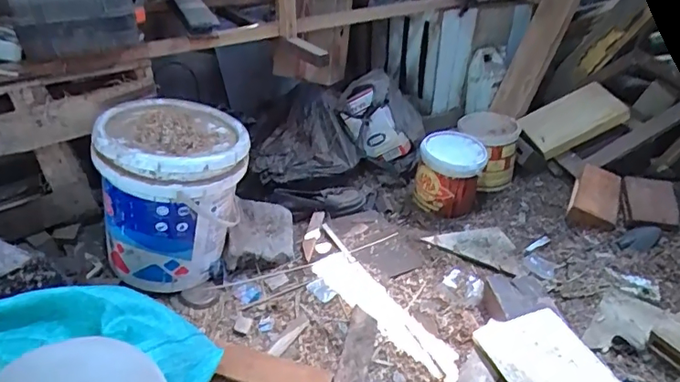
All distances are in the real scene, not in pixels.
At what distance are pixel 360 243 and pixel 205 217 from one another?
1.363 feet

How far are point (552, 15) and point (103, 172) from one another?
1.35m

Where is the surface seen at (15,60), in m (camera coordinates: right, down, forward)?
(-0.741, -0.297, 1.165)

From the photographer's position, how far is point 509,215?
1.40m

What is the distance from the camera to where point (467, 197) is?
4.472ft

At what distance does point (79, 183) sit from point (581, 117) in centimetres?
138.9

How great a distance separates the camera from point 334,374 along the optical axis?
0.97 metres

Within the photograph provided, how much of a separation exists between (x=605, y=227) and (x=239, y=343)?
95.5cm

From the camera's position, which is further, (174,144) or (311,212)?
(311,212)

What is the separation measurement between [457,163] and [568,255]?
34.7 cm

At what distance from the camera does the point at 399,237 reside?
131.7 cm

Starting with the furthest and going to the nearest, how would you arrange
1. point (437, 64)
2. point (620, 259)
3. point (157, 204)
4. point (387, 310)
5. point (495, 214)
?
point (437, 64), point (495, 214), point (620, 259), point (387, 310), point (157, 204)

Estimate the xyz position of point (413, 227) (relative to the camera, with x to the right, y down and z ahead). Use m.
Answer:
(0.194, 0.095, 1.348)

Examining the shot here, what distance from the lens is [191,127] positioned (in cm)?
111.2

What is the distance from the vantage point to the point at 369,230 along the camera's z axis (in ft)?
4.35

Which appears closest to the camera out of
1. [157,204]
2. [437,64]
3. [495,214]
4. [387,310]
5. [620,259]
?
[157,204]

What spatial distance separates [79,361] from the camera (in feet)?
1.14

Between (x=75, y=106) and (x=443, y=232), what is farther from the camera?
(x=443, y=232)

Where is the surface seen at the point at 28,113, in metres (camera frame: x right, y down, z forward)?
(-0.673, -0.167, 1.106)

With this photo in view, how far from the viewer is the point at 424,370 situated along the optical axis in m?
0.98

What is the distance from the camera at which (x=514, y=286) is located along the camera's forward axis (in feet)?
3.55

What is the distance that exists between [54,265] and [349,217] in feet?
2.32
